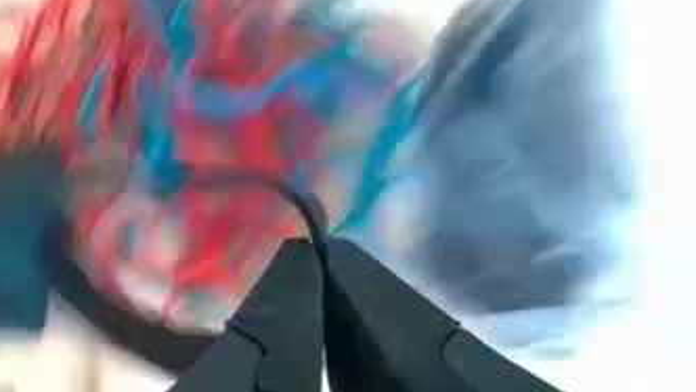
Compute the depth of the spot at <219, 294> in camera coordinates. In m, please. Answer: 0.217 m
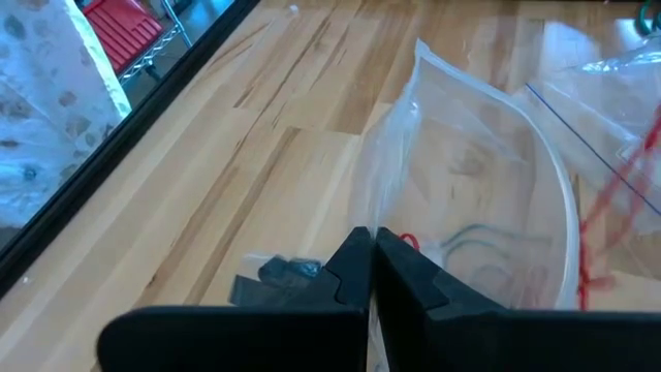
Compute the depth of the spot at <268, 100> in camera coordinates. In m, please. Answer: 0.415 m
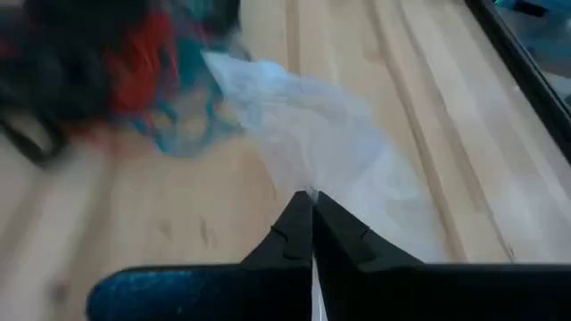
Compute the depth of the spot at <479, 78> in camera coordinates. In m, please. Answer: 0.356 m
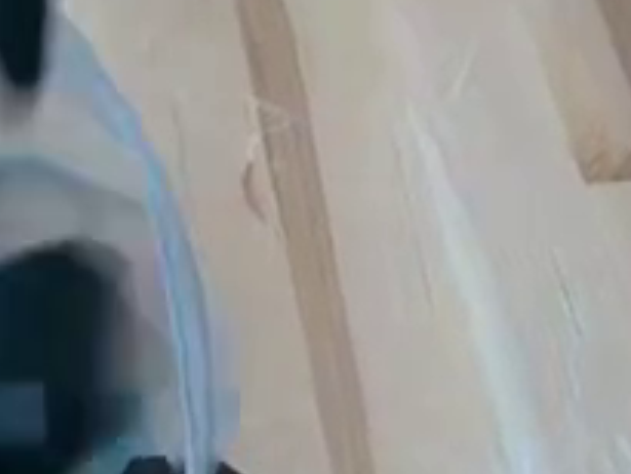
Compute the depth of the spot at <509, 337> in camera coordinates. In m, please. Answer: 0.278 m
